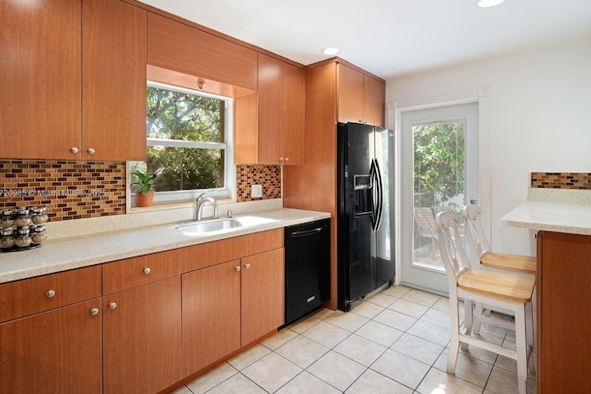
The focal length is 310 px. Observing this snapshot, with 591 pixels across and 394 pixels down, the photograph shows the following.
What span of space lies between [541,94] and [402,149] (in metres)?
1.26

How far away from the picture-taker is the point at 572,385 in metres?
1.51

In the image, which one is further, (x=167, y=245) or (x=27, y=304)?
(x=167, y=245)

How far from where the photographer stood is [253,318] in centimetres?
222

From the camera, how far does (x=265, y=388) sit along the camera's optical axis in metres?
1.86

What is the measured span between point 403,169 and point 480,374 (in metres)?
2.06

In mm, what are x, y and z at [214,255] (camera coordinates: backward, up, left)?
(-1938, -360, 502)

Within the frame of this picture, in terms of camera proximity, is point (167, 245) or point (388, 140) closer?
point (167, 245)

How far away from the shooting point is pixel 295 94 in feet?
9.65

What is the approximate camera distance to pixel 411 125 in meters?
3.40

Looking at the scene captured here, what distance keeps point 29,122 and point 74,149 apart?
0.22 meters

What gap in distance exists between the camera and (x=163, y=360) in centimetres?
171

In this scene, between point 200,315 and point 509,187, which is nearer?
point 200,315

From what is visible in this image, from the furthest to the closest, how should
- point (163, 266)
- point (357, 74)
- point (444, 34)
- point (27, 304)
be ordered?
point (357, 74) → point (444, 34) → point (163, 266) → point (27, 304)

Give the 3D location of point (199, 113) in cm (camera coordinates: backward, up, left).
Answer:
(-270, 72, 84)

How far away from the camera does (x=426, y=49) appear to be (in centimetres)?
264

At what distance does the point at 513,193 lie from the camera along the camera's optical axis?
9.00 ft

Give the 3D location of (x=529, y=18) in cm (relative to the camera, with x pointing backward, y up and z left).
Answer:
(-212, 121, -158)

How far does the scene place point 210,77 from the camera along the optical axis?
7.40ft

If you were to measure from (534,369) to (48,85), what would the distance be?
128 inches

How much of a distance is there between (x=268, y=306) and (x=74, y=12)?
2159 mm

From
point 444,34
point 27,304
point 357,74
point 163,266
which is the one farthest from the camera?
point 357,74

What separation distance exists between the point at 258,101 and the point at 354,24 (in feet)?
3.07
